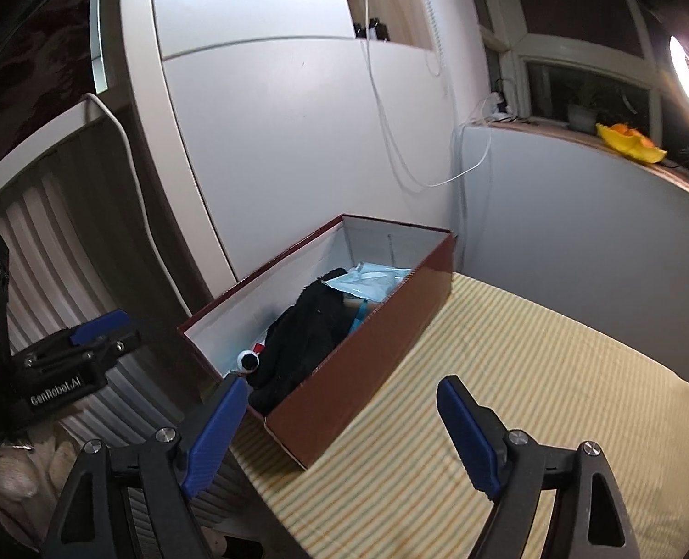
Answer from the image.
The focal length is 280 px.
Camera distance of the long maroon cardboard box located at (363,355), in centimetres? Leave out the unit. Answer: 23.1
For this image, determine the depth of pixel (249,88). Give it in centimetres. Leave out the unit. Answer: 27.4
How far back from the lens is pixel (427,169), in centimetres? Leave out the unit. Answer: 56.1
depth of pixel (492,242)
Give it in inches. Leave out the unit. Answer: 27.3
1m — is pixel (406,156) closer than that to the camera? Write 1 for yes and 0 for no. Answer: 1
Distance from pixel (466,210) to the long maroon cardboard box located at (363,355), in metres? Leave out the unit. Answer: 0.625
